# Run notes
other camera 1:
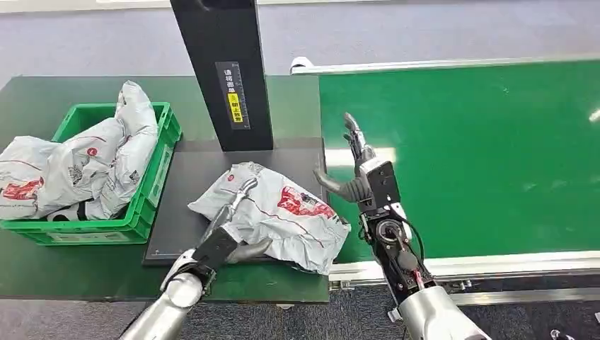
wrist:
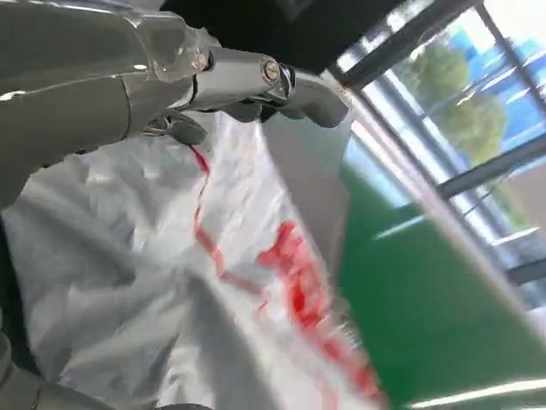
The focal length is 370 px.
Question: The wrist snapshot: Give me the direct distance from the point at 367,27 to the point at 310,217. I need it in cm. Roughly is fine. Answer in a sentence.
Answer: My estimate is 17 centimetres.

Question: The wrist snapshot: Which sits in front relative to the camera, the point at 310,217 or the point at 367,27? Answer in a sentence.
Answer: The point at 367,27 is nearer.

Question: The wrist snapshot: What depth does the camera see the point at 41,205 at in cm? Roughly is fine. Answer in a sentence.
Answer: The camera is 17 centimetres from the point at 41,205.

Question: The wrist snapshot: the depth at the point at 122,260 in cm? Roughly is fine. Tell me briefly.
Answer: 18 centimetres from the camera.

